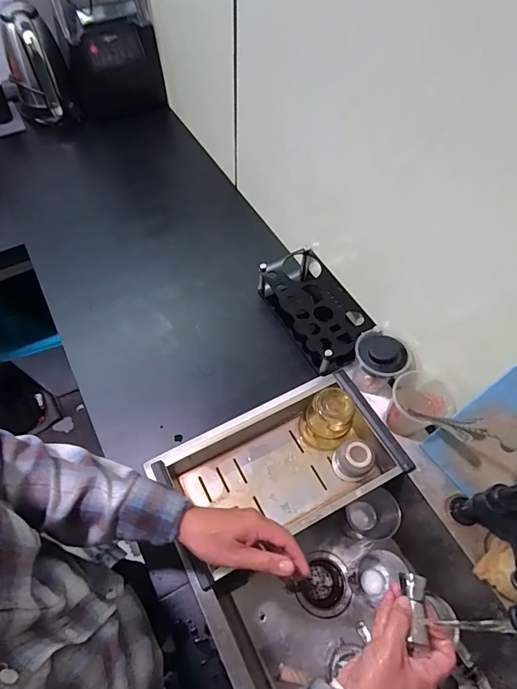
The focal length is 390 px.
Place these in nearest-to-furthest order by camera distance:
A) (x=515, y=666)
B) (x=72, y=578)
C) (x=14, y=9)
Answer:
(x=72, y=578), (x=515, y=666), (x=14, y=9)

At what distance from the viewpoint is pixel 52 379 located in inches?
63.11

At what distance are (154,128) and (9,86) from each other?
0.401 meters

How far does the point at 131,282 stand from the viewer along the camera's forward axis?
2.771 feet

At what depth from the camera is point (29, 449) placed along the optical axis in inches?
16.70

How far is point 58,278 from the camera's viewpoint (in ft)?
2.859

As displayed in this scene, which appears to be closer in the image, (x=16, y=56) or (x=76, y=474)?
(x=76, y=474)

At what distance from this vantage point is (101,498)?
42.1 centimetres

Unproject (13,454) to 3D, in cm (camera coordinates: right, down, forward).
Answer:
(-27.3, 12.3, 41.2)

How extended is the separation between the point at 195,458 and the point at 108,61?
1146 millimetres

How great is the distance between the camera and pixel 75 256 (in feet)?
2.924

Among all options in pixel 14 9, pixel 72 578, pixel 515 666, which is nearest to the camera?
pixel 72 578

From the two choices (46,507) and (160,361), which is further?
(160,361)

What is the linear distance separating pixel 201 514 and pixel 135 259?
610 mm

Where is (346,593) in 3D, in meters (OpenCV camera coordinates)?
(0.164, 0.470, 0.714)

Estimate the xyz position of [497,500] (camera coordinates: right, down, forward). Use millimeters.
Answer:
(307, 203, 511)

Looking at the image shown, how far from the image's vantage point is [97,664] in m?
0.303

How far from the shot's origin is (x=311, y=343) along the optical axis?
2.749 feet

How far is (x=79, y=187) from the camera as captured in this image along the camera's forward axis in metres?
1.028

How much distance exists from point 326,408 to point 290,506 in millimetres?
180

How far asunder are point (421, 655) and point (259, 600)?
14.40 inches

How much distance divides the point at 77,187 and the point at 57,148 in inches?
7.40

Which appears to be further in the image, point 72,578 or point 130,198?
point 130,198
